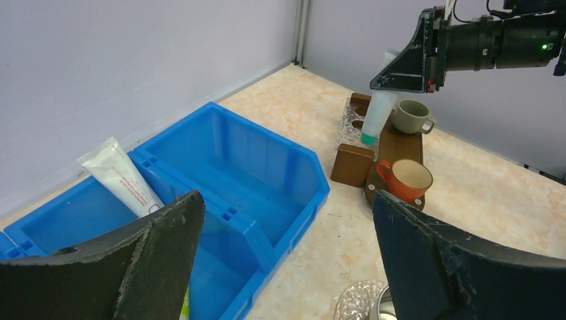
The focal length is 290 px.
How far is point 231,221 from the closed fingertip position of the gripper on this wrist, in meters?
0.19

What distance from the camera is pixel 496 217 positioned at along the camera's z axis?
1.645 ft

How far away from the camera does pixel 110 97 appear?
50.2cm

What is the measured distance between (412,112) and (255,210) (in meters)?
0.39

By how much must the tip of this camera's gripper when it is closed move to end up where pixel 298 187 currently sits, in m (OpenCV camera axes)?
(0.018, 0.024, 0.311)

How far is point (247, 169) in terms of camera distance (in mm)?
513

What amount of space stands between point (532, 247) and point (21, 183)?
0.83 metres

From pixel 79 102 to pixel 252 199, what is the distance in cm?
32.4

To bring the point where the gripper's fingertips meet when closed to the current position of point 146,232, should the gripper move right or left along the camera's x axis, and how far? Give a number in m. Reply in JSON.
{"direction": "left", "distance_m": 0.045}

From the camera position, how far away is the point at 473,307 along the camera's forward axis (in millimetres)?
67

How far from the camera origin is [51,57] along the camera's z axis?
0.41 meters

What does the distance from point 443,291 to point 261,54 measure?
2.536ft

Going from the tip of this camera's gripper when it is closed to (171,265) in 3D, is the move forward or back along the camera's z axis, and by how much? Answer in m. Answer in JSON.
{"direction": "back", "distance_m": 0.041}

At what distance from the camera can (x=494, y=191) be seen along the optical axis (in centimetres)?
54.7

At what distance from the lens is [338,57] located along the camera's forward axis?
2.719 feet

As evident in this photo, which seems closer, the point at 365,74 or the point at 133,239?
the point at 133,239

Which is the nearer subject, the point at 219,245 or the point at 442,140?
the point at 219,245

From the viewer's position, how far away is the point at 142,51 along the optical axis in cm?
50.9

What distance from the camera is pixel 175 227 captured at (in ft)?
0.37

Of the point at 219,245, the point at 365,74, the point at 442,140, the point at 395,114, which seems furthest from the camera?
the point at 365,74

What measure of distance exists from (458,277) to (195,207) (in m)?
0.11

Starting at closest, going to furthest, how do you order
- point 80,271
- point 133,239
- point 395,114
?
point 80,271, point 133,239, point 395,114

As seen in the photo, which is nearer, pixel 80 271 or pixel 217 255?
pixel 80 271

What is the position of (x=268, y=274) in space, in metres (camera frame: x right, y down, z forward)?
(-0.023, 0.136, 0.341)

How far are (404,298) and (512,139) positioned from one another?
74.5 cm

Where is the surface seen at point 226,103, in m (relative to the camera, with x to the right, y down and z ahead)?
(-0.143, -0.132, 0.675)

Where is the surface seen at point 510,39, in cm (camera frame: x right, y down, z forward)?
(24.7, -13.3, 31.5)
